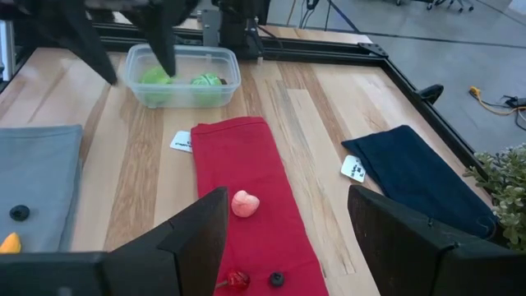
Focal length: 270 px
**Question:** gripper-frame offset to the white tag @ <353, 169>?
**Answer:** 12.4cm right, 11.4cm down, 26.9cm forward

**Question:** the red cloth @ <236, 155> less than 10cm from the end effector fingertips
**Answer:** no

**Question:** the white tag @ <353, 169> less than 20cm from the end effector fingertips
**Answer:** no

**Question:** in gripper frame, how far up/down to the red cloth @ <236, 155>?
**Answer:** 8.3cm down

